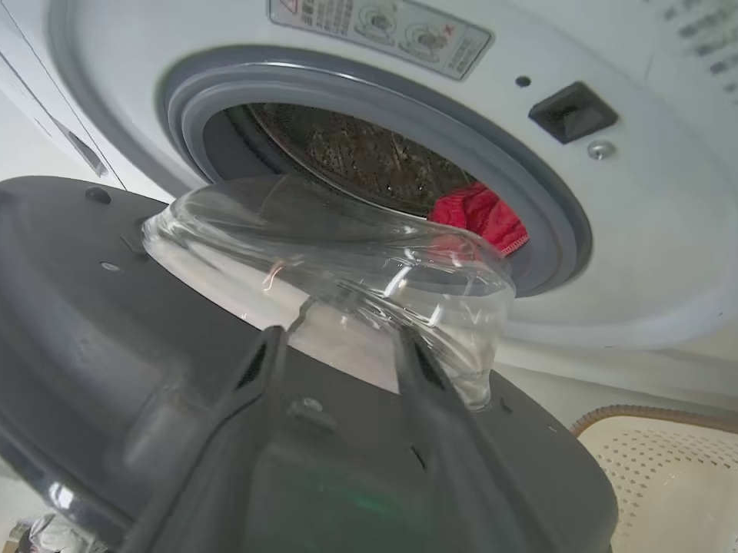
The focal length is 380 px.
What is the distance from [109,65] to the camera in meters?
0.203

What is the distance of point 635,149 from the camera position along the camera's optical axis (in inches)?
5.55

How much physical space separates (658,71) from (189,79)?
20.5cm

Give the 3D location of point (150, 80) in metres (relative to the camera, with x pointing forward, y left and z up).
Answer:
(0.208, 0.131, 0.118)

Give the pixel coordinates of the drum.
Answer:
(360, 153)

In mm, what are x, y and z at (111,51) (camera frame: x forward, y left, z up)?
(188, 142, 125)

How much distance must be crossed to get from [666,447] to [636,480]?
0.044 metres

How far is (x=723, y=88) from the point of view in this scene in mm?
105

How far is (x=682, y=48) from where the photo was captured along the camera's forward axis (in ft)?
0.324

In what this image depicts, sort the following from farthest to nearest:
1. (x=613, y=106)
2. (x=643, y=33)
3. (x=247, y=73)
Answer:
(x=247, y=73) → (x=613, y=106) → (x=643, y=33)

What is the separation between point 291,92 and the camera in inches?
6.99

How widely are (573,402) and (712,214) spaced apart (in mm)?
543

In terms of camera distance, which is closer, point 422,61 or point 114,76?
point 422,61

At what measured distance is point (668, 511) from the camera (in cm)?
39.6

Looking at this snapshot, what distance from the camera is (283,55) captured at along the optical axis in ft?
0.520

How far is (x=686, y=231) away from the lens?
0.570 feet

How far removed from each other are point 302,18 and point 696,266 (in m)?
0.214

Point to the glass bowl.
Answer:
(329, 254)

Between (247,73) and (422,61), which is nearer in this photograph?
(422,61)
